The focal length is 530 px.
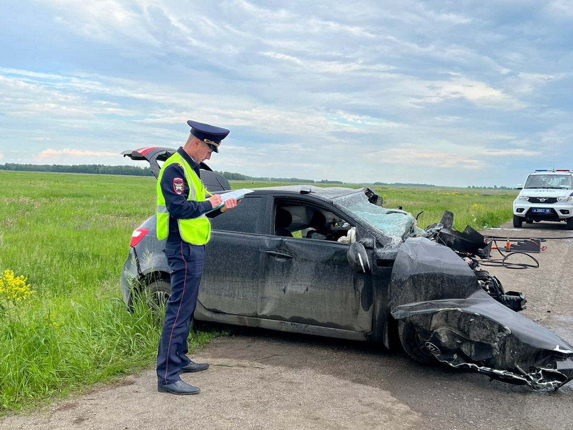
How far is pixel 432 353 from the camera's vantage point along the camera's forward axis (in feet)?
14.0

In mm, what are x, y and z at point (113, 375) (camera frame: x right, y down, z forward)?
(-1460, 1354, 4425)

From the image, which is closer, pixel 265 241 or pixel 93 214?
pixel 265 241

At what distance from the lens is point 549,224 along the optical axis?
2047 cm

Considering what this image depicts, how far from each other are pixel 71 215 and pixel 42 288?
1232 cm

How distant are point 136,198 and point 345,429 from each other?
31379 mm

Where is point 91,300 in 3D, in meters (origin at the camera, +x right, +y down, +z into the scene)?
(-2.19, 0.96, 5.91)

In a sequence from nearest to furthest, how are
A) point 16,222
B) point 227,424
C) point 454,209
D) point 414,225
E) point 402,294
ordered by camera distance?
point 227,424 < point 402,294 < point 414,225 < point 16,222 < point 454,209

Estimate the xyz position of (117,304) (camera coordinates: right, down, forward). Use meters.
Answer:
(-1.80, 0.95, 5.60)

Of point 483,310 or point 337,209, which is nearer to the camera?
point 483,310

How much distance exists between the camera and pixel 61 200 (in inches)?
1072

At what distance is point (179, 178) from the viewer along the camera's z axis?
3925 millimetres

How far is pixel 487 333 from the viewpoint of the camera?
4.03 m

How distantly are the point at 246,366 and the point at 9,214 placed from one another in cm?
1654

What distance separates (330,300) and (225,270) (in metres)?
1.09

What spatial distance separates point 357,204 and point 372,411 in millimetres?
2260

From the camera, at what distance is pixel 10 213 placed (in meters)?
18.5

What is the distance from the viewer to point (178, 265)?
408 cm

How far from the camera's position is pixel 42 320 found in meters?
5.09

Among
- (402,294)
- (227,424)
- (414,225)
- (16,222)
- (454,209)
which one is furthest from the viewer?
(454,209)

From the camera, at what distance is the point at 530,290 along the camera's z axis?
26.3 feet

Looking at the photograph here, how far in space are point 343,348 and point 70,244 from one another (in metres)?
7.71
